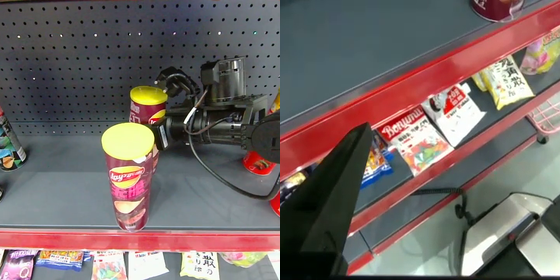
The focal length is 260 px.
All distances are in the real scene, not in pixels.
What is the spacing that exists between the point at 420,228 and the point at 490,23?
94.9 cm

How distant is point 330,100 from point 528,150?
1141mm

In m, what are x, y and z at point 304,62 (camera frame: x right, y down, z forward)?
(-0.112, -0.076, 0.268)

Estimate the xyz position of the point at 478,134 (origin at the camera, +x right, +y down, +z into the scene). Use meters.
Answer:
(0.160, -0.016, 0.694)

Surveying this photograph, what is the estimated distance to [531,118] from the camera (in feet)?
3.725

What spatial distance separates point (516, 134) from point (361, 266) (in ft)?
2.747

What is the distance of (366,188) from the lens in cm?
62.1

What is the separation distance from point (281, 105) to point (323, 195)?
19.0 cm

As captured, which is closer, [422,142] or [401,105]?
[401,105]

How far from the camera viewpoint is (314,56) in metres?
0.272

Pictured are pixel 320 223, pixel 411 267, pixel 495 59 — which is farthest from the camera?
pixel 411 267

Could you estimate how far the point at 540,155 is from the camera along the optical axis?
1.198m

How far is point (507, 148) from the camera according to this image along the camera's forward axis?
3.634 ft

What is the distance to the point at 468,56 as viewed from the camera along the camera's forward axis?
285 mm

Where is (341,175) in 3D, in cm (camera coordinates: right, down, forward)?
(-2.8, 1.3, 9.6)

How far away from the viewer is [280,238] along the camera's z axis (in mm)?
74

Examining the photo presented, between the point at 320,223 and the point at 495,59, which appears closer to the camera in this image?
the point at 320,223

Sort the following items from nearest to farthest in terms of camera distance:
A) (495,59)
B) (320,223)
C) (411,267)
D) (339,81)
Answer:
(320,223) < (339,81) < (495,59) < (411,267)

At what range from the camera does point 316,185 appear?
9.2cm

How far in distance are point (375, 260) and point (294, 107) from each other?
37.20 inches

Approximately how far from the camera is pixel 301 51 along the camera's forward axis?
0.903 ft

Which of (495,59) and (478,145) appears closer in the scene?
(495,59)

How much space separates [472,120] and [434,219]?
1.873 ft
